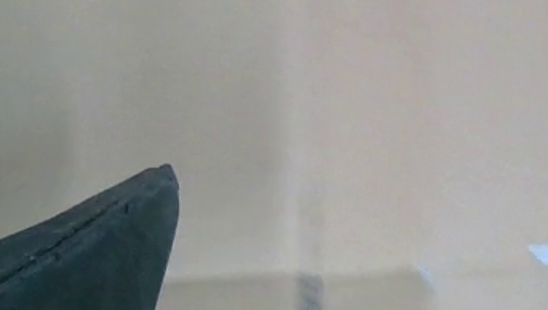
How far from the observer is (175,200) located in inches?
6.24

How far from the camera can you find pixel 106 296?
120mm

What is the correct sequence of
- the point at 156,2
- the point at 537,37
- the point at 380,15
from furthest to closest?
the point at 537,37 → the point at 380,15 → the point at 156,2

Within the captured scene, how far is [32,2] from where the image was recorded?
10.14 inches

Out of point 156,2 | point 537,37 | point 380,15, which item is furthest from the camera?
point 537,37

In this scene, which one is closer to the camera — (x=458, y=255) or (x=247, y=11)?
(x=247, y=11)

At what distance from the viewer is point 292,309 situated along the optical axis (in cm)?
28.6

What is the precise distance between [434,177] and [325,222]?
5.6 cm

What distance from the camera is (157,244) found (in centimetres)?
14.6

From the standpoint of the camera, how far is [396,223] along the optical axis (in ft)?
0.983

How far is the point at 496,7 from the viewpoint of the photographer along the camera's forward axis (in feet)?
1.031

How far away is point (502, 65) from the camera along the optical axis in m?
0.316

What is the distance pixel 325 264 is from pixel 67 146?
0.112 metres

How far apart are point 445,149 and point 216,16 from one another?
0.389 ft

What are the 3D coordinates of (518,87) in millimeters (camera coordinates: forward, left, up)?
(318, -120, 33)

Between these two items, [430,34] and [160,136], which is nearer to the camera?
[160,136]

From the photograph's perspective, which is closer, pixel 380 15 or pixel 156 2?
pixel 156 2

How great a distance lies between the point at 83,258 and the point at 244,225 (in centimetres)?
17.2

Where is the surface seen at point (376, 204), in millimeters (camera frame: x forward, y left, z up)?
(297, -45, -22)

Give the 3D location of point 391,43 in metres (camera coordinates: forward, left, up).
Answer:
(0.299, -0.053, 0.050)

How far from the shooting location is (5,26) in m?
0.255

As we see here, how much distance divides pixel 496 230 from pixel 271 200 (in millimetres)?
111

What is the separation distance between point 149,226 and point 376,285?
0.583 ft
